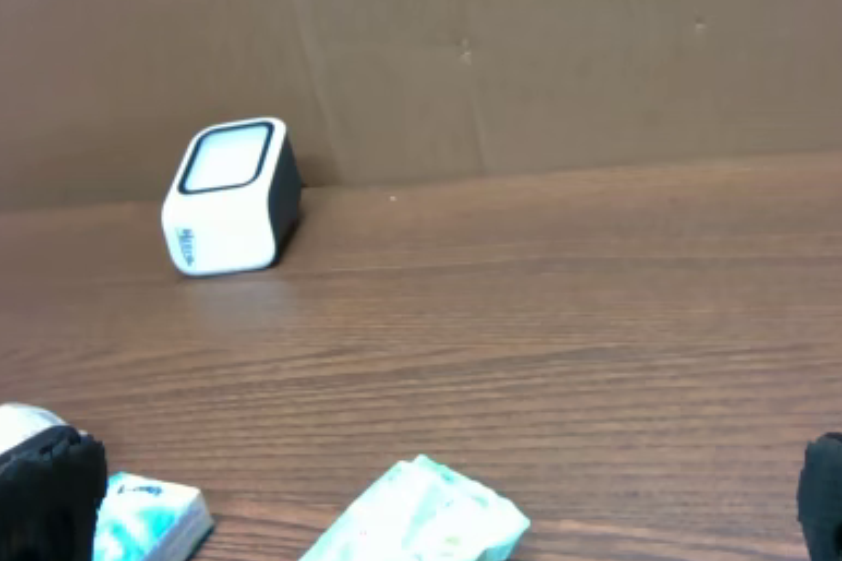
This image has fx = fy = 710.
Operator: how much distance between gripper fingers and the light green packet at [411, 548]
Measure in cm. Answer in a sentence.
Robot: The gap from the gripper tips to the light green packet at [411, 548] is around 19.6 cm.
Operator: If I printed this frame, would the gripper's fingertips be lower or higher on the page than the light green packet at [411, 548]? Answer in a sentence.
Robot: The gripper's fingertips are higher in the frame.
